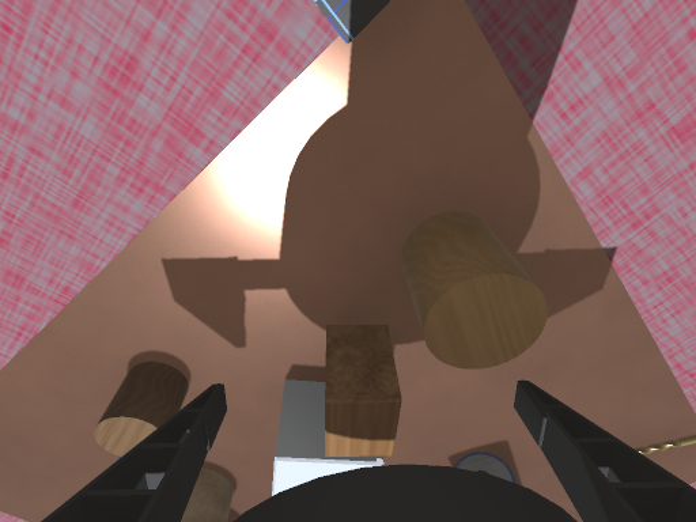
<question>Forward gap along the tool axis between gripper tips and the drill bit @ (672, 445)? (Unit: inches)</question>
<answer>1.8 inches</answer>
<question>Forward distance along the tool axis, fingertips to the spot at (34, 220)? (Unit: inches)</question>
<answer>0.4 inches</answer>
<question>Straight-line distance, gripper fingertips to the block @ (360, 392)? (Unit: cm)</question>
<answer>1.6 centimetres</answer>
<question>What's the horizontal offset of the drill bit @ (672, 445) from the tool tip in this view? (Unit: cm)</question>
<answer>17.1 centimetres to the right</answer>
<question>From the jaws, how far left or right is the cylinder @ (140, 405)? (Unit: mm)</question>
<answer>90 millimetres to the left</answer>
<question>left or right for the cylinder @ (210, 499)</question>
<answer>Left</answer>
